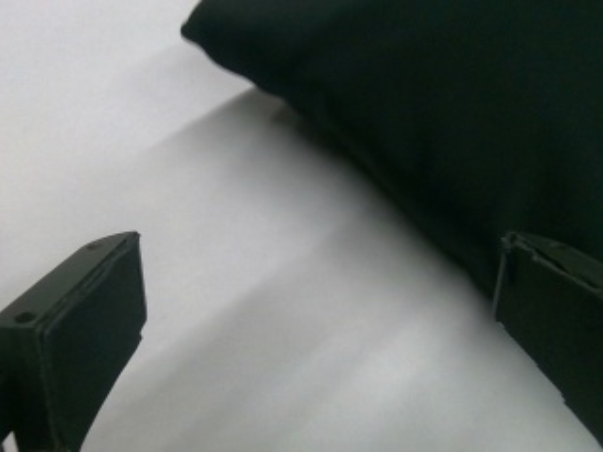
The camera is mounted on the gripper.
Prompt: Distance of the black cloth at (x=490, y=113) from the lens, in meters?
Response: 0.122 m.

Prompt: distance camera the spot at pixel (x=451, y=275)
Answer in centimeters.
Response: 16.0 cm.

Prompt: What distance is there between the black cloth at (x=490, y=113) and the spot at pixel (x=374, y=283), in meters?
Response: 0.068 m.

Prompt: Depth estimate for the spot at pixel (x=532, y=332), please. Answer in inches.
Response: 3.3 in.

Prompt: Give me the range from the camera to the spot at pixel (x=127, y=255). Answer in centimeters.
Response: 8.3 cm.

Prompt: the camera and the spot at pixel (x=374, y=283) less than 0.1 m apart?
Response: No.

